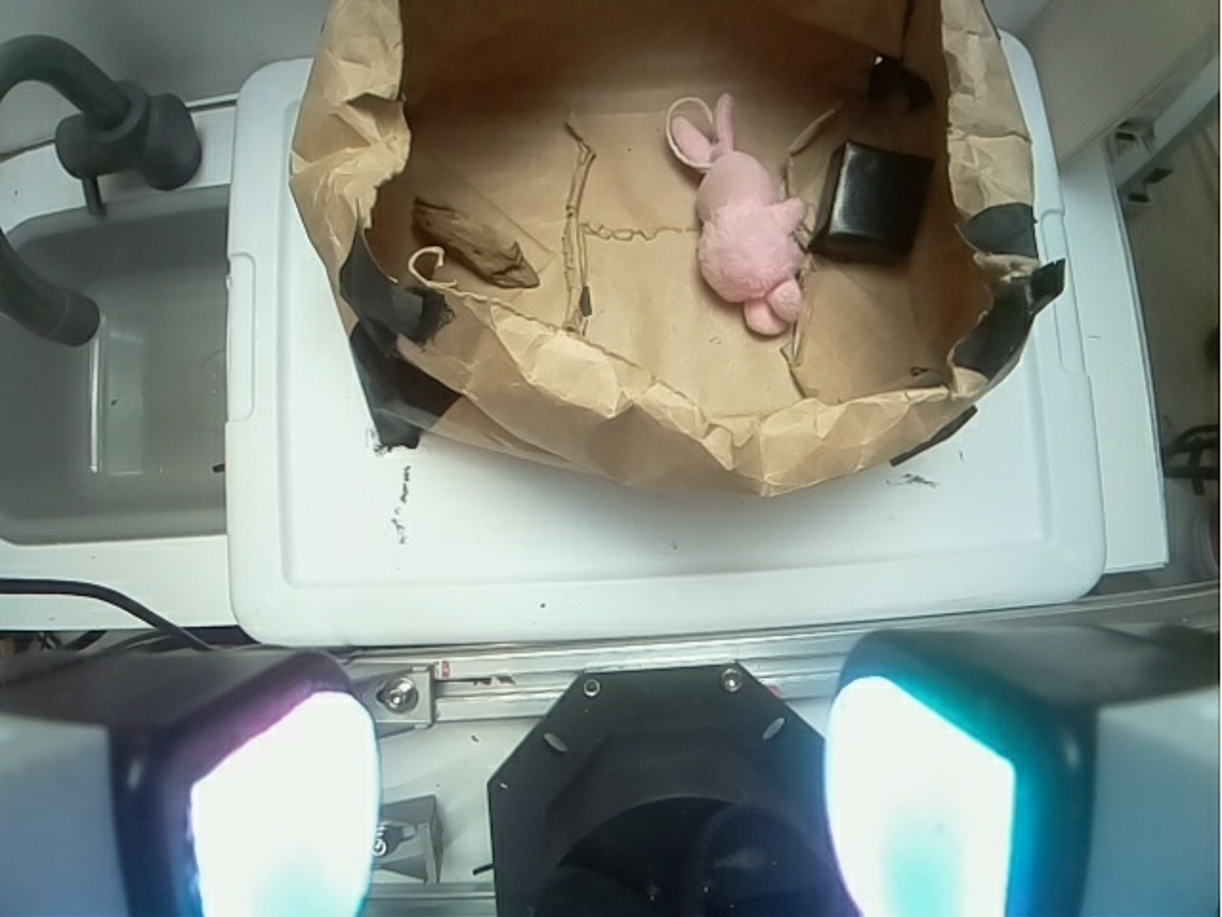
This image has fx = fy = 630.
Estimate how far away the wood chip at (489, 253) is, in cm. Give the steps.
True span ≈ 6.6 cm
Edge pixels: (415, 204), (538, 285)
Span in pixels = sqrt((538 - 415)^2 + (285 - 204)^2) = 147 px
Distance = focal length * true span / span in pixels = 630 * 6.6 / 147 = 28.3 cm
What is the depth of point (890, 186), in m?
0.269
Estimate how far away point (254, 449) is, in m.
0.296
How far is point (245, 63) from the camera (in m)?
0.314
